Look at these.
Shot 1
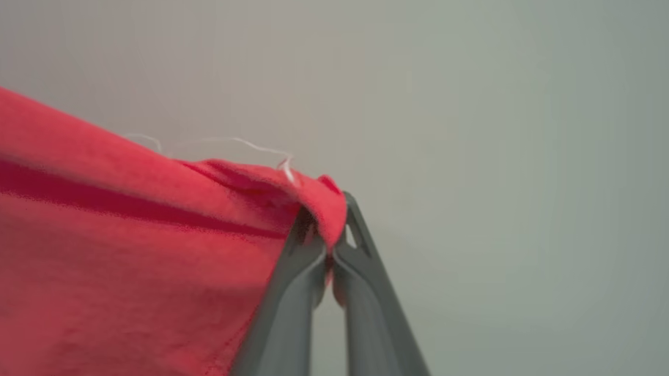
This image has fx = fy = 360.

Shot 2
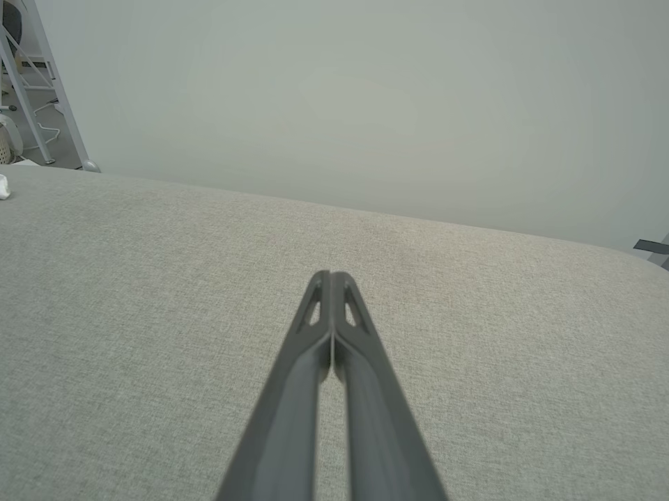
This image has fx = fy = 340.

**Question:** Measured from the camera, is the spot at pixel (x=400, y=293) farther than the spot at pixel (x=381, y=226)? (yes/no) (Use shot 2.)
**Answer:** no

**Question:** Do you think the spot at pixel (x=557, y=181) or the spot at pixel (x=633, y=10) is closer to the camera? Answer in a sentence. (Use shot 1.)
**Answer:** Between the spot at pixel (x=633, y=10) and the spot at pixel (x=557, y=181), the nearer to the camera turns out to be the spot at pixel (x=633, y=10).

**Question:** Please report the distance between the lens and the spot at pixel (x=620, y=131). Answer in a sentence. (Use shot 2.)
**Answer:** The spot at pixel (x=620, y=131) has a depth from the camera of 18.8 inches.

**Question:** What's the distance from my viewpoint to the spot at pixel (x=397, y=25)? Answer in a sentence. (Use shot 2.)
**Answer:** The range from the camera to the spot at pixel (x=397, y=25) is 18.1 inches.

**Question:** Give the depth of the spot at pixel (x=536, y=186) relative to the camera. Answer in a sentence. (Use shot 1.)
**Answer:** Relative to the camera, the spot at pixel (x=536, y=186) sits at a depth of 8.2 inches.

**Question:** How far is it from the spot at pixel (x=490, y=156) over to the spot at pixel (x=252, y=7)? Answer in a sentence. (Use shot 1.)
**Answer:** The real-world distance between the spot at pixel (x=490, y=156) and the spot at pixel (x=252, y=7) is approximately 5.5 inches.

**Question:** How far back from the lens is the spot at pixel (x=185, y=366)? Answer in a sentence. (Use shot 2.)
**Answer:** Seen from the camera, the spot at pixel (x=185, y=366) lies at a depth of 9.0 inches.

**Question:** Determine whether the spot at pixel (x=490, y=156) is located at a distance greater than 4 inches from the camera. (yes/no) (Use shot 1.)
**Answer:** yes

